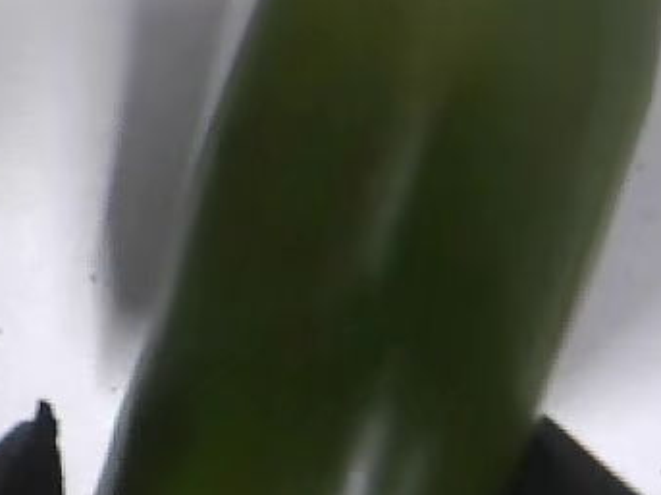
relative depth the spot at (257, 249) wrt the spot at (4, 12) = -3 cm
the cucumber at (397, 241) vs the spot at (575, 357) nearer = the cucumber at (397, 241)
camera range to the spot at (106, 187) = 14 cm
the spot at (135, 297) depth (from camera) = 15 cm
